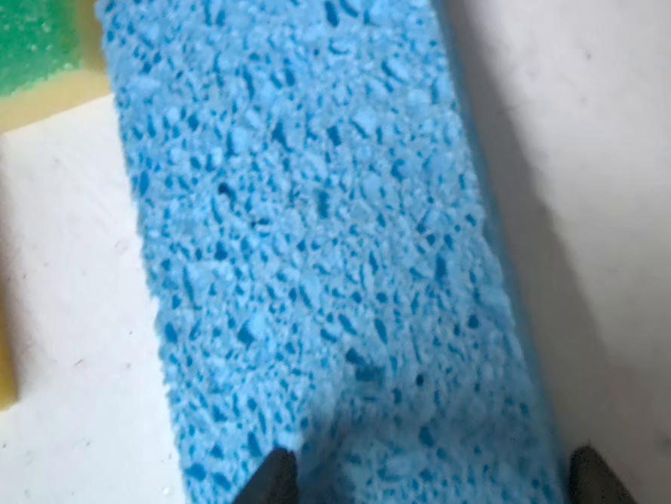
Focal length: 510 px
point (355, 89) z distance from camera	10 cm.
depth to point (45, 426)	16 cm.
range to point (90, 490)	15 cm.
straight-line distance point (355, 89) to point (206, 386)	6 cm.
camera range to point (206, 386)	11 cm.
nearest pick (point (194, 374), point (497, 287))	Point (497, 287).
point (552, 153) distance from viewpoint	10 cm.
